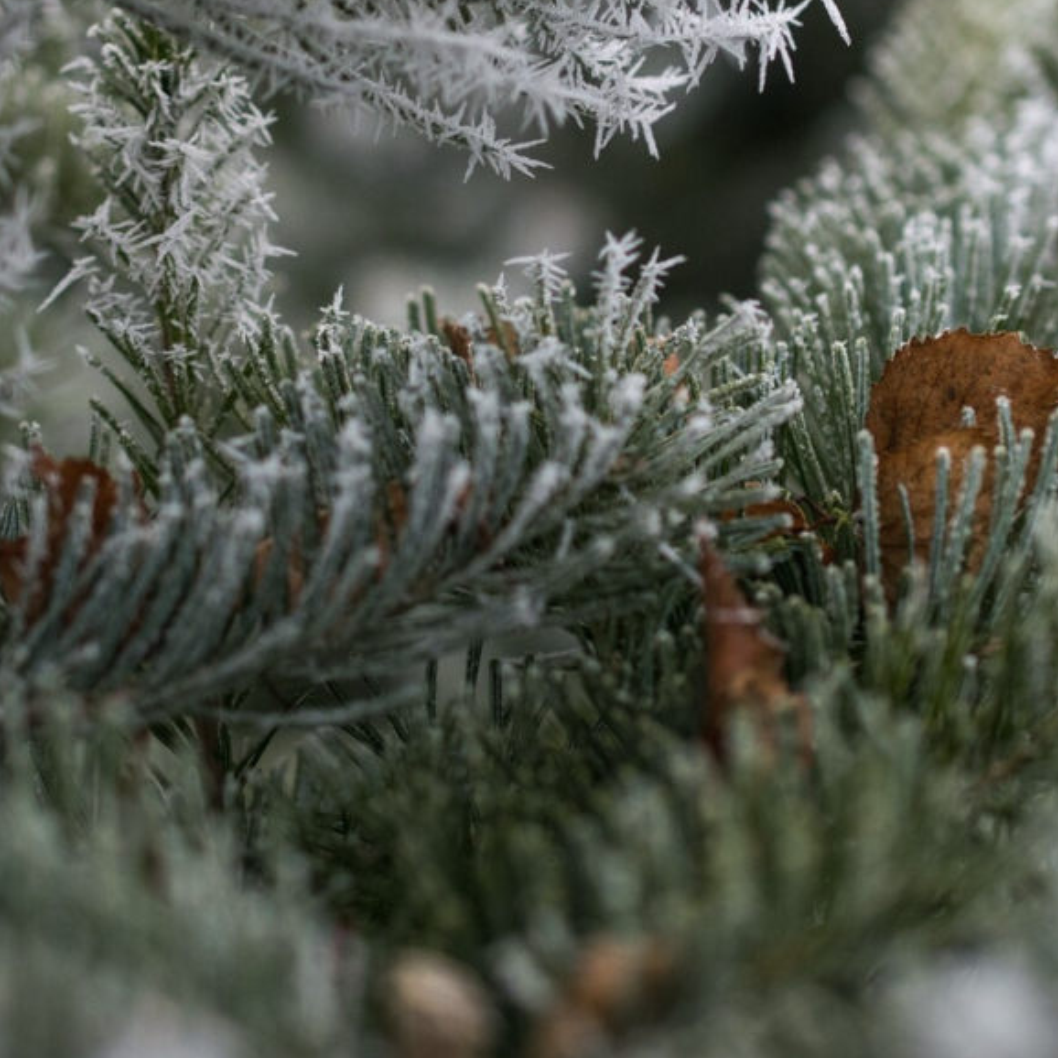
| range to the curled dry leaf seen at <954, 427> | 10.8 inches |
